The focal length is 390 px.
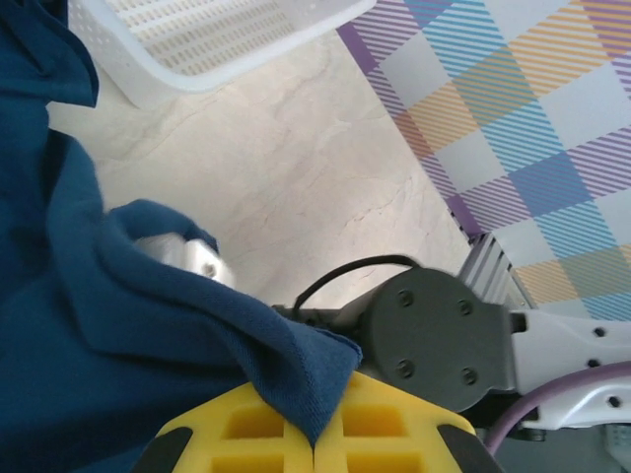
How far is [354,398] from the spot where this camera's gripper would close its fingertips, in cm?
2.2

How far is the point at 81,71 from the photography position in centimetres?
27.9

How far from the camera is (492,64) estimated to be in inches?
21.52

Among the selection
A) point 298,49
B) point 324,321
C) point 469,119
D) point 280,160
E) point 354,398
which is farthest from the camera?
point 469,119

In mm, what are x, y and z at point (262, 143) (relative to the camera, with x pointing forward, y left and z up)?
(431, 52, 105)

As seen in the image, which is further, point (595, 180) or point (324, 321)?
point (595, 180)

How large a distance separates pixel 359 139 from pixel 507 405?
401mm

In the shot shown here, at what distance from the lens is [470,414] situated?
213mm

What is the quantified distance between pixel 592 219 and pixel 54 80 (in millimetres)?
692

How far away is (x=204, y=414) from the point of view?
67 millimetres

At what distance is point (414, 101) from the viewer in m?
0.640

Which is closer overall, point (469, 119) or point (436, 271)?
point (436, 271)

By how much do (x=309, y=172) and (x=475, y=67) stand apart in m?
0.314

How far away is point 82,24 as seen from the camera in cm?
29.7

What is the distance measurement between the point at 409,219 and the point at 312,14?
1.003ft

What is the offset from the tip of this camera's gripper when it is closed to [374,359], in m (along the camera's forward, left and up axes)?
(0.051, -0.023, -0.010)

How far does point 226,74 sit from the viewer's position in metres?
0.291

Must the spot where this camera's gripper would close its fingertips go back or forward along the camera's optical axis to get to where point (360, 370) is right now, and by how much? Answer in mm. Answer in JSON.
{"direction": "forward", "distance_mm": 54}

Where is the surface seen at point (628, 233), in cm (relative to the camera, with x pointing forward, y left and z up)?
(56.6, -47.1, 0.7)

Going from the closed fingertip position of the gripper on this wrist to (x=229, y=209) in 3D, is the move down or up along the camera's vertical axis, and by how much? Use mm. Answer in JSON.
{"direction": "up", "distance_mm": 63}

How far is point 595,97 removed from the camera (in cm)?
50.2

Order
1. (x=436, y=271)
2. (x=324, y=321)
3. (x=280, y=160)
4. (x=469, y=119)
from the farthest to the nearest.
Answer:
1. (x=469, y=119)
2. (x=280, y=160)
3. (x=324, y=321)
4. (x=436, y=271)

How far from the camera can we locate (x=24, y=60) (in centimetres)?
28.4

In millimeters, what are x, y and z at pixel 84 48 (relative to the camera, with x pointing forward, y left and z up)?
(277, 163, 137)

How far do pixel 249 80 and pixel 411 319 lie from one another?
14.87 inches

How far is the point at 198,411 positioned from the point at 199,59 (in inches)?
16.31

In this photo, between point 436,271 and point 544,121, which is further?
point 544,121
